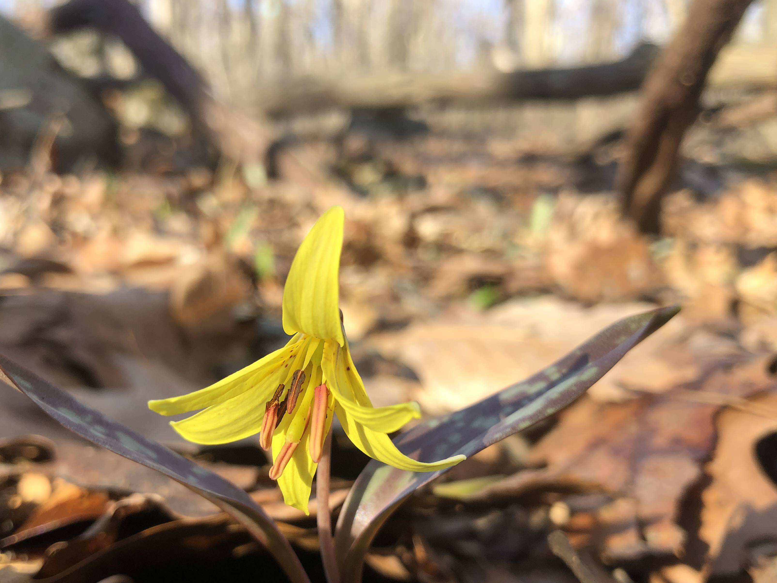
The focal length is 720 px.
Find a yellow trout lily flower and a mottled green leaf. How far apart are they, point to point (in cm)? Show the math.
Yellow trout lily flower: at (301, 383), depth ≈ 12.8 cm
Mottled green leaf: at (136, 452), depth ≈ 13.0 cm
Difference in the image plane ≈ 3.2 cm
Depth difference = 13.0 − 12.8 = 0.2 cm
Total distance = √(difference in the image plane² + depth difference²) = √(3.2² + 0.2²) = 3.2 cm
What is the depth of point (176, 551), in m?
0.160
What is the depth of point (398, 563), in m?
0.170
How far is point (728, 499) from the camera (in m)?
0.189
